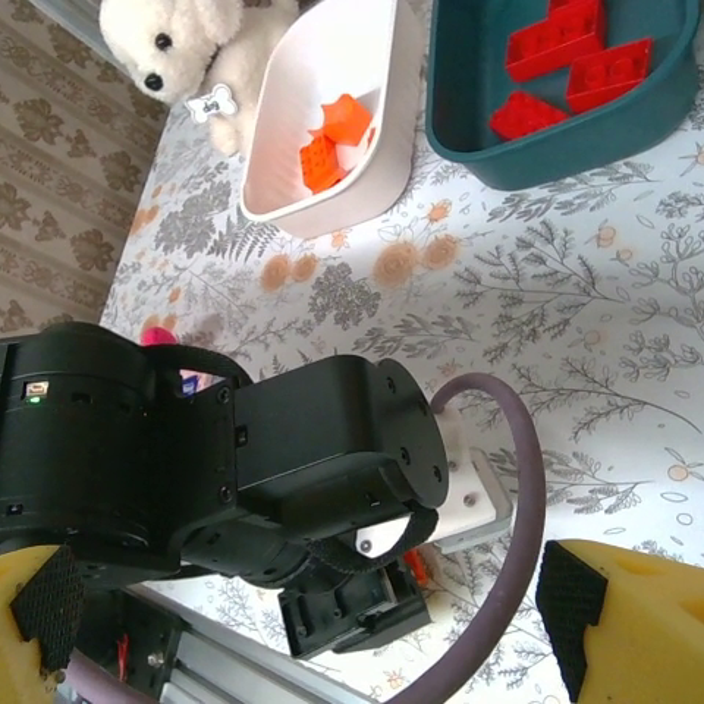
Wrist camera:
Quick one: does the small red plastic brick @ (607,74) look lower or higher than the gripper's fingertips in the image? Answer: higher
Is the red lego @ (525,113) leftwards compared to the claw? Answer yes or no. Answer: no
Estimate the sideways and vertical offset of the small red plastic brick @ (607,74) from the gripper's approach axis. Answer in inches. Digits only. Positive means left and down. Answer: [-7.9, -3.1]
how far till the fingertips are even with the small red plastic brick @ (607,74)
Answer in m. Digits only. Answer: 0.342
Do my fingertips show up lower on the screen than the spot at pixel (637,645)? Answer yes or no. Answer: no
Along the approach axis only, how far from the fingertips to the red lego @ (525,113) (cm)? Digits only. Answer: 36.5
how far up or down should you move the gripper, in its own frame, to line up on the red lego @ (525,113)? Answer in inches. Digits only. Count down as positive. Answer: -2.1
